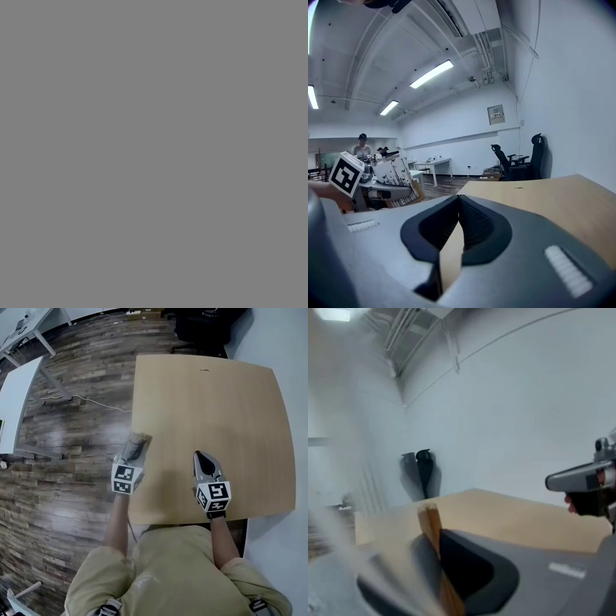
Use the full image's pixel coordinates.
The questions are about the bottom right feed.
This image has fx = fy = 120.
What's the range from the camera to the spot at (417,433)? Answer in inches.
73.7 in

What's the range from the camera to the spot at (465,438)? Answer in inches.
49.2 in

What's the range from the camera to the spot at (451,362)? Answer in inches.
51.1 in

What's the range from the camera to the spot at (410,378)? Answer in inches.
77.6 in

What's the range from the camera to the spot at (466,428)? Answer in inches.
48.7 in

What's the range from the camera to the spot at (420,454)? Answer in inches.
63.6 in

